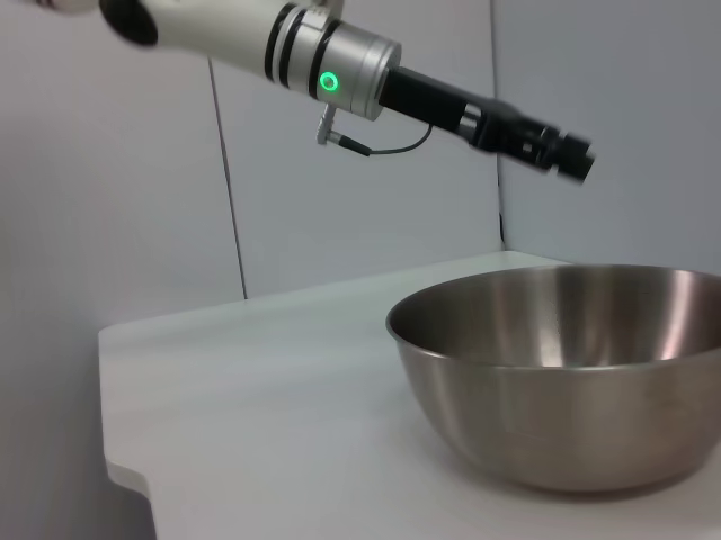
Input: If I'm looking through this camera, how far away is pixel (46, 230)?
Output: Approx. 79.8 cm.
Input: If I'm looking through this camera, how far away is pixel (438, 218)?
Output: Approx. 99.9 cm.
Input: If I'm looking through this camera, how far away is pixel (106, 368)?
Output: Approx. 67.5 cm.
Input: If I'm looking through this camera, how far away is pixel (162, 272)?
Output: Approx. 85.8 cm.
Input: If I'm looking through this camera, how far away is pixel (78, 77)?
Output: Approx. 78.4 cm.
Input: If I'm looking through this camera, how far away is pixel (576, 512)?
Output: Approx. 35.9 cm.
